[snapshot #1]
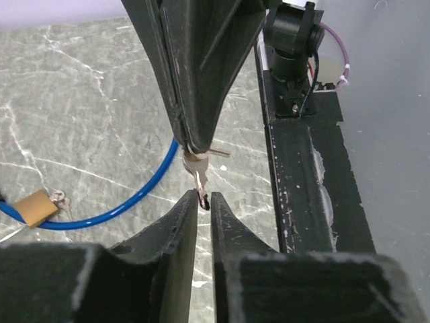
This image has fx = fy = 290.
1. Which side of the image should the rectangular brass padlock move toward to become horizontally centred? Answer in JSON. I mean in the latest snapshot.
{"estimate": "right"}
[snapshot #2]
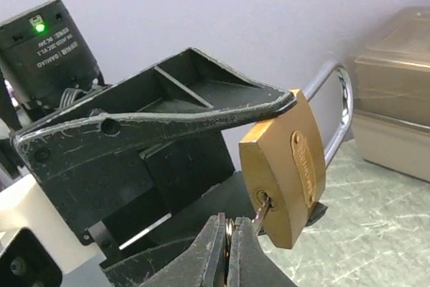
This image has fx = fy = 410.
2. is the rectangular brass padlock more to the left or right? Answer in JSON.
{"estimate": "right"}
